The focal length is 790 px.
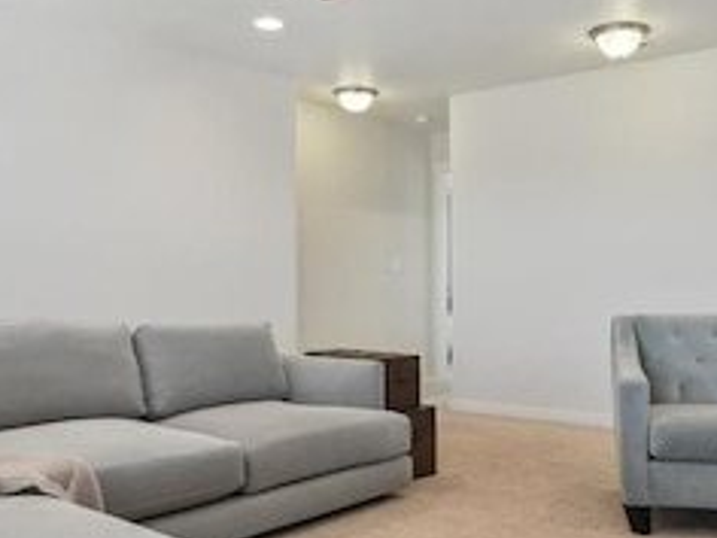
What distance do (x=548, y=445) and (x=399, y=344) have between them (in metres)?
2.58

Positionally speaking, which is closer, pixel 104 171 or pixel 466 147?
pixel 104 171

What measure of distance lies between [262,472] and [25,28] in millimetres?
2681

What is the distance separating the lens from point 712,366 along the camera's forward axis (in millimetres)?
3552

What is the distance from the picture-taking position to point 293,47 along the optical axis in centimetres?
484

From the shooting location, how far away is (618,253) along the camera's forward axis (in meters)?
5.23

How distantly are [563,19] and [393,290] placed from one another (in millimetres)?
3323

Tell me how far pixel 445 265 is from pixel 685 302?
2911mm

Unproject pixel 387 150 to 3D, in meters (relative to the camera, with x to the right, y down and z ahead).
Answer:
(0.29, -1.06, 7.10)

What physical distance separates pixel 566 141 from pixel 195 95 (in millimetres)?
2523

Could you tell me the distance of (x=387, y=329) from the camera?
7010 millimetres

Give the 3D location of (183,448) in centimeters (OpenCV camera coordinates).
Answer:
(-60, 63, 279)

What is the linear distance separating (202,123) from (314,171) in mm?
1535

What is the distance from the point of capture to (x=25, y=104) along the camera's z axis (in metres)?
4.17

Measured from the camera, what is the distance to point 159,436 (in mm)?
2939

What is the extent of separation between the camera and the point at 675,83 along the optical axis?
16.4ft

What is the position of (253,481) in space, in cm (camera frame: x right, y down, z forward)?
(-38, 80, 298)

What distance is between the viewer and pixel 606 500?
3500 mm

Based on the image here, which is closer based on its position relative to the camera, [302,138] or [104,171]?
[104,171]

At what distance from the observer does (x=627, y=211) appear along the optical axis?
17.0ft
